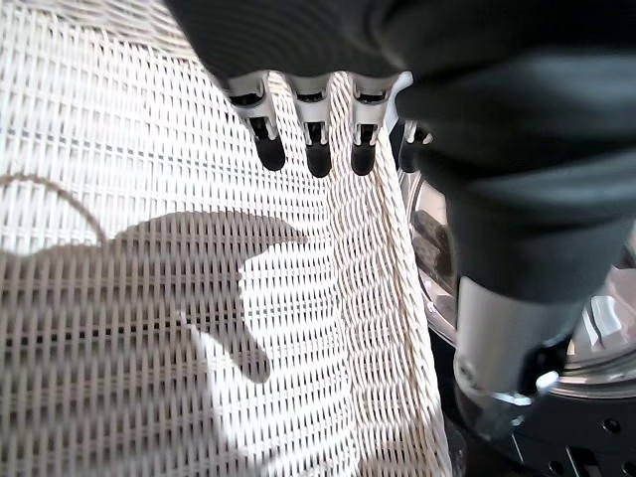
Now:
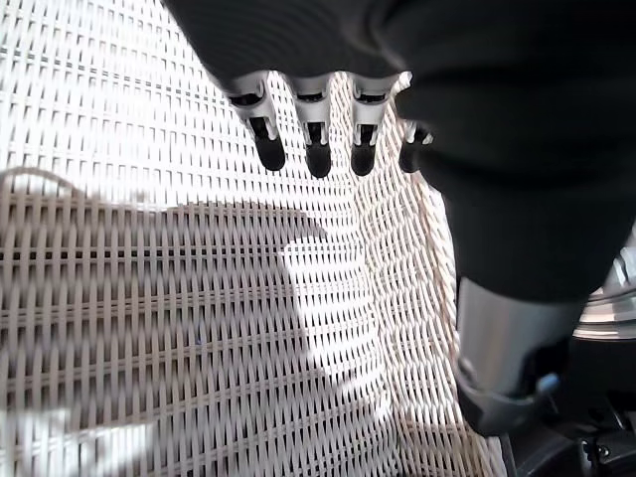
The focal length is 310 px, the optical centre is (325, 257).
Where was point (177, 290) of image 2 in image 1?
[150, 363]
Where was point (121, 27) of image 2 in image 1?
[105, 92]
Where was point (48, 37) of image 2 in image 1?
[29, 109]
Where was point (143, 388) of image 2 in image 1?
[112, 465]
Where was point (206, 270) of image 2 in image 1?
[180, 339]
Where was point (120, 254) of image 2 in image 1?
[95, 330]
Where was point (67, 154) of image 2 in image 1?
[45, 232]
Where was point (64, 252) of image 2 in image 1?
[38, 334]
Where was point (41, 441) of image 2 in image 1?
out of view
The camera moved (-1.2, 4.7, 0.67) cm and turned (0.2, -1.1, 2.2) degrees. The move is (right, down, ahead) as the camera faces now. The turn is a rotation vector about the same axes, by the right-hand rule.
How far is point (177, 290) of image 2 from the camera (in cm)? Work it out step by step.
Match in image 1: (150, 363)
Lens distortion: small
Without the rotation = (150, 363) rotated by (-0.2, 1.1, -2.2) degrees = (162, 370)
Shift in y = 370 - 290 = 80 px
Pixels from centre = 370 - 257 = 113 px
Depth = (focal length * move down - pixels from centre * move ahead) / shift = (310 * 4.7 - 113 * 0.67) / 80 = (1457 - 75.71) / 80 = 1381.29 / 80 = 17.3 cm
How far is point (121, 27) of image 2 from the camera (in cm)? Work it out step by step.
Match in image 1: (105, 92)
Lens distortion: small
Without the rotation = (105, 92) rotated by (-0.2, 1.1, -2.2) degrees = (108, 104)
Shift in y = 104 - 27 = 77 px
Pixels from centre = 104 - 257 = -153 px
Depth = (focal length * move down - pixels from centre * move ahead) / shift = (310 * 4.7 - (-153) * 0.67) / 77 = (1457 - (-102.51)) / 77 = 1559.51 / 77 = 20.3 cm
